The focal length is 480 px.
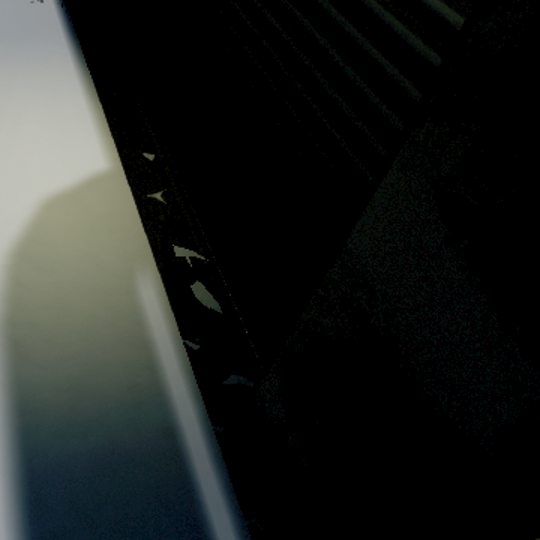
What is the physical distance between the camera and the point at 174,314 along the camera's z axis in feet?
12.1

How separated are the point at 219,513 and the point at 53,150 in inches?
133

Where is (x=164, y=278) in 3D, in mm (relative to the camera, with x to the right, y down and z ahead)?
(-909, 63, 3873)

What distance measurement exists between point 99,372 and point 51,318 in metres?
0.55

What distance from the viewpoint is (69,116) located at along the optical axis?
180 inches

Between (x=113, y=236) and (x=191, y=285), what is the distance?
0.77 metres

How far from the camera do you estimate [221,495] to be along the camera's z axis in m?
2.86

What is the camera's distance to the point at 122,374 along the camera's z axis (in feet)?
10.2

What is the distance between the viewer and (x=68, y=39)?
17.9 feet

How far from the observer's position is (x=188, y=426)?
9.97ft

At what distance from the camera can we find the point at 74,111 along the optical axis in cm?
464

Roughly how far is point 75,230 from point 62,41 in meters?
3.12

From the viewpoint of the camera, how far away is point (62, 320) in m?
3.22

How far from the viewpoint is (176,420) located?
304 cm

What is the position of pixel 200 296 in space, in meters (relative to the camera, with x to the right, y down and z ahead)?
(-0.61, 0.21, 3.86)

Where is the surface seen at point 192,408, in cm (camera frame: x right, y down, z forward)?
(-54, 90, 312)
